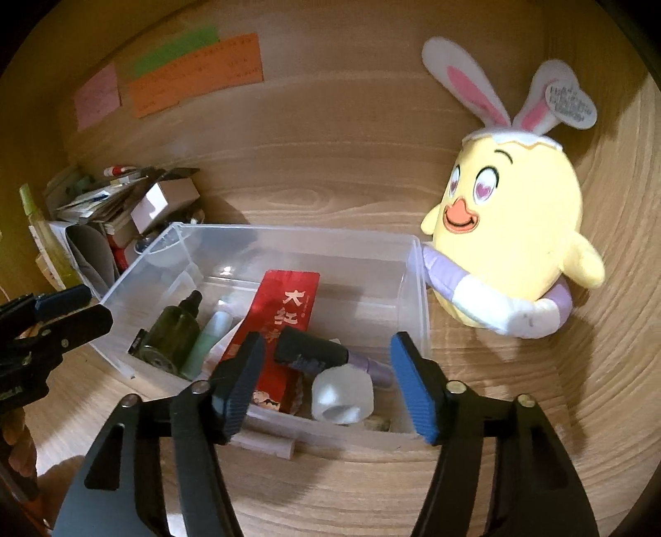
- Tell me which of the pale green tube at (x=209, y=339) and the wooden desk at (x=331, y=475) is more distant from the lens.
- the pale green tube
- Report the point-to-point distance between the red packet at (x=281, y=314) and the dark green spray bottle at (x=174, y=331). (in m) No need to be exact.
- 0.10 metres
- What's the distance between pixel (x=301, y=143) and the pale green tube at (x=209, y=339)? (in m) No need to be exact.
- 0.23 metres
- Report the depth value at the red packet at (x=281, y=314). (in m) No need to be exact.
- 0.20 metres
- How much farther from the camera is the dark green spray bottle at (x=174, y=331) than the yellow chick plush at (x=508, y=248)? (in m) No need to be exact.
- 0.05 metres
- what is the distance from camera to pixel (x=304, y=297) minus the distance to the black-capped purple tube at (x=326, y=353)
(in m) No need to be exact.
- 0.06 metres
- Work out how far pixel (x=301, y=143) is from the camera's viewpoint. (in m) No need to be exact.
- 0.26 metres
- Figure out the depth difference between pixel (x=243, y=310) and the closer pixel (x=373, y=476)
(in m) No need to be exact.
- 0.12 metres
